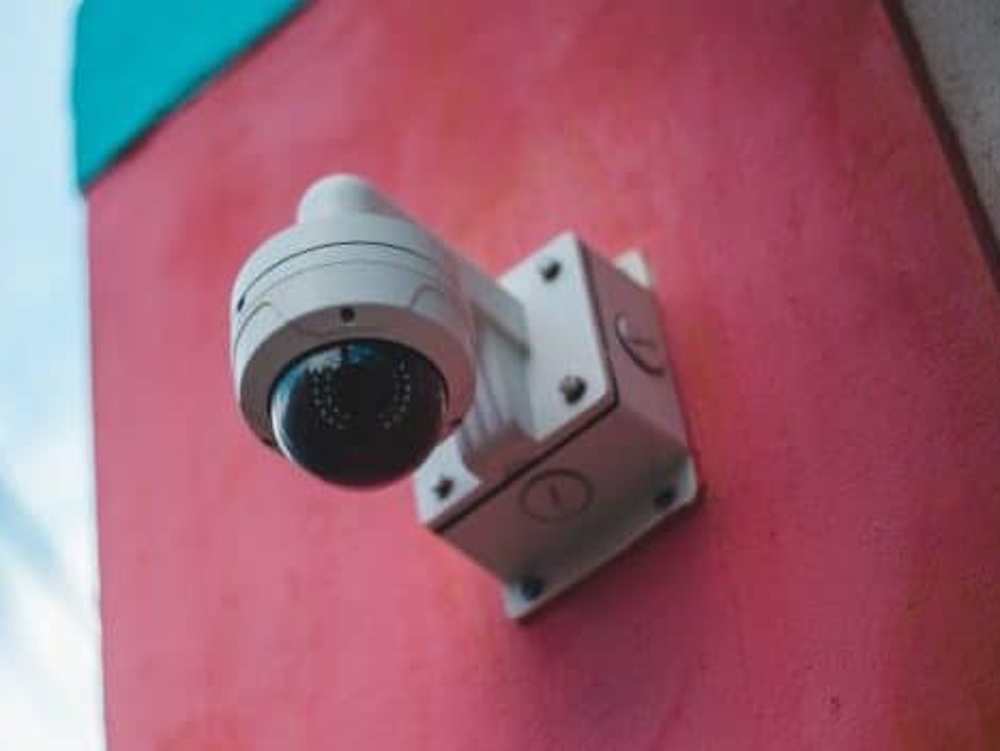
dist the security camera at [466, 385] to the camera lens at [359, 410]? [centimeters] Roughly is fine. That's roughly 6 centimeters.
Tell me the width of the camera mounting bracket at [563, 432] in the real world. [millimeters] Approximately 118 millimeters.
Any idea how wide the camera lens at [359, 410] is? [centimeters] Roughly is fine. It's about 8 centimeters across.
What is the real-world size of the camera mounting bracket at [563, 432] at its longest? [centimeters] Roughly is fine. About 20 centimeters, I think.
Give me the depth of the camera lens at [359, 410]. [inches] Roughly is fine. Its depth is about 50 inches.
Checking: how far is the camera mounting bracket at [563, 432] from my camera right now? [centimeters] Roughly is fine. I'd say 140 centimeters.
